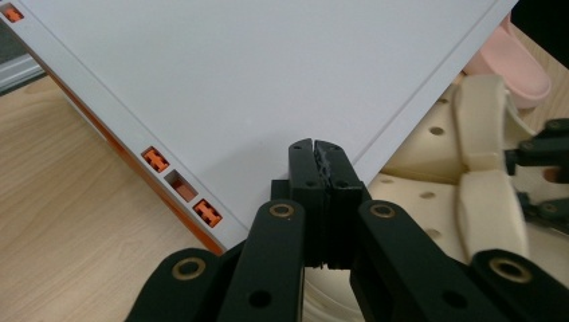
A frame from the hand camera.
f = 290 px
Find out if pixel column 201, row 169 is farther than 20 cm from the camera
no
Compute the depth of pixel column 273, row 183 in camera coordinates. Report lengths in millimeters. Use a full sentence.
From the lens, pixel column 273, row 183 is about 93 mm away.
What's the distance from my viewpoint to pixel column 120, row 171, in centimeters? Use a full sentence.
From the viewpoint of this photo, pixel column 120, row 171 is 26.5 cm away.
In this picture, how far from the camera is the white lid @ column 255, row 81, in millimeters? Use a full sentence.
From where the picture was taken, the white lid @ column 255, row 81 is about 112 mm away.
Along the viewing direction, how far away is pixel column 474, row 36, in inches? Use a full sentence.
Relative to the camera, pixel column 474, row 36 sits at a depth of 6.3 in.
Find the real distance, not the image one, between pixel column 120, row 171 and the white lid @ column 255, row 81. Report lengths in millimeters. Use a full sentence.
In the real scene, pixel column 120, row 171 and the white lid @ column 255, row 81 are separated by 211 mm, point to point.
